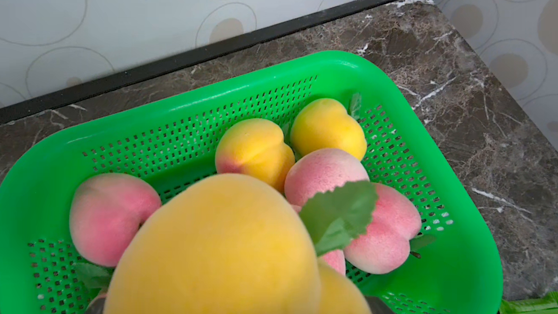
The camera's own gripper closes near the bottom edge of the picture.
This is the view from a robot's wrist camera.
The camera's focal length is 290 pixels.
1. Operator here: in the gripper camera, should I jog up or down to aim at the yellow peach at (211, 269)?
Up.
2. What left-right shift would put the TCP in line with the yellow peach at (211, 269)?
0.6 cm left.
